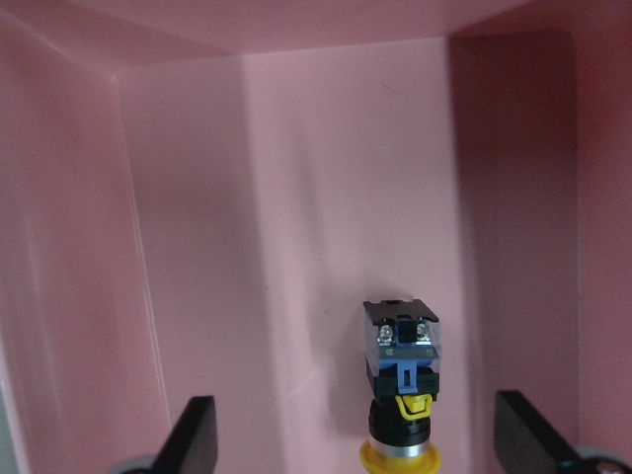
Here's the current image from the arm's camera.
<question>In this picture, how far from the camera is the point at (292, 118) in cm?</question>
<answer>around 21.7 centimeters</answer>
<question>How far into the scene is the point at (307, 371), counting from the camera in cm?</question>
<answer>around 23.5 centimeters</answer>
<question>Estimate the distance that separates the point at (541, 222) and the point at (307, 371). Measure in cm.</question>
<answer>around 13.9 centimeters</answer>
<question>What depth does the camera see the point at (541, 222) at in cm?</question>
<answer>around 22.8 centimeters</answer>
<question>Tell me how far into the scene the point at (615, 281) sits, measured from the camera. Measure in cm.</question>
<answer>around 21.2 centimeters</answer>
